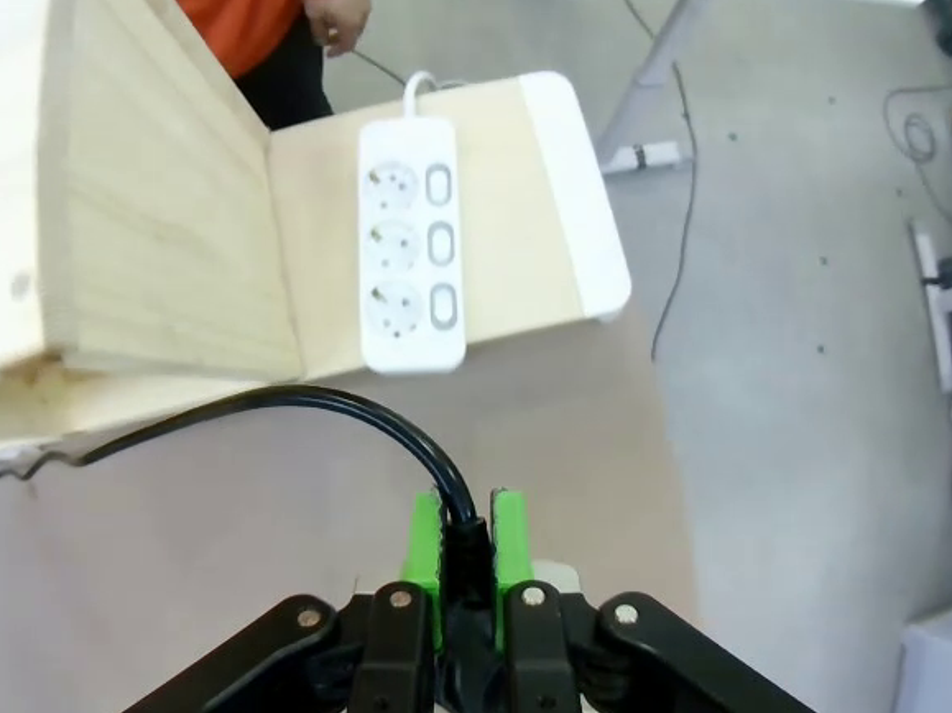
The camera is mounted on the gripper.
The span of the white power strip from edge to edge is 2.7 inches.
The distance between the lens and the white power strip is 15.3 inches.
